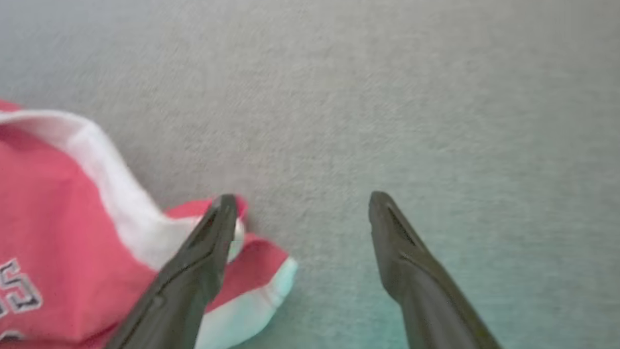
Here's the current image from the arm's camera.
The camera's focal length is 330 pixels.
Prompt: Estimate the camera's range to the point at column 437, row 324. Answer in millimeters. Answer in JSON.
Response: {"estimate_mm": 67}

Prompt: From this vantage point, how far off is the point at column 250, row 16 in millimeters? Answer in JSON.
Response: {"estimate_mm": 237}

Prompt: Is the point at column 99, row 204 less than 90mm away from where the picture was taken? Answer in JSON.
Response: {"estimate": false}

Prompt: is the camera less than 59mm away from the point at column 482, row 255
Answer in JSON.
Response: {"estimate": false}

Prompt: Guess how far the point at column 195, row 57 is from the lens. Answer in millimeters. Answer in JSON.
Response: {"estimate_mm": 219}

Prompt: Depth reading at the point at column 558, row 254 in millimeters? Answer in JSON.
Response: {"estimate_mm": 133}

